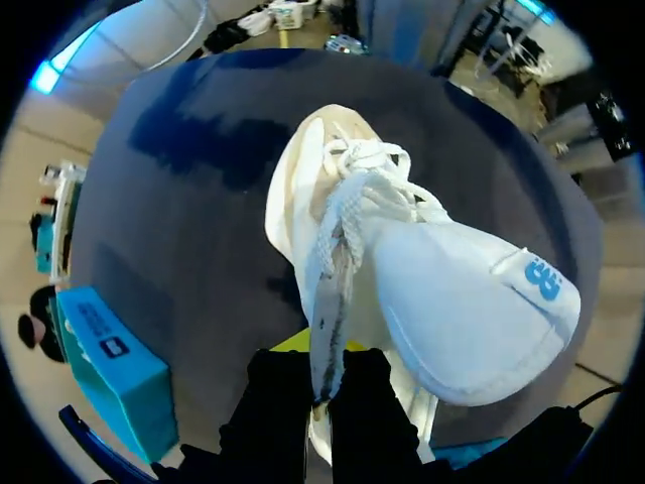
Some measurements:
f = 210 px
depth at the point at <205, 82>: 29.3 centimeters.
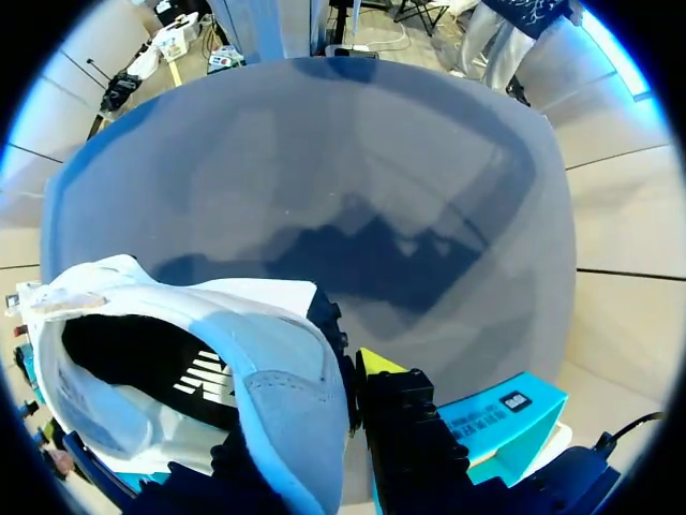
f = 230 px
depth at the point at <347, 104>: 28.7 centimeters.
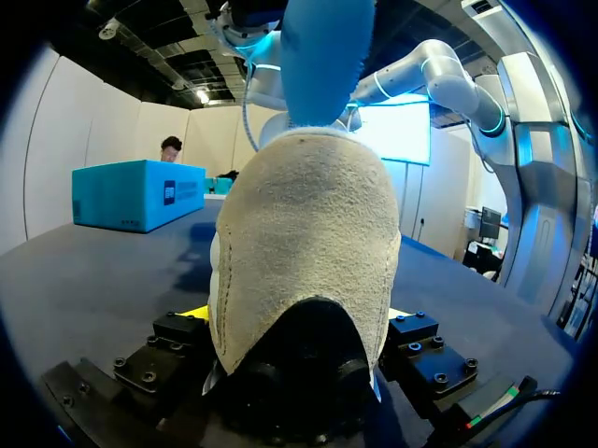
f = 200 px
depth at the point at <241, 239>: 7.4 centimeters.
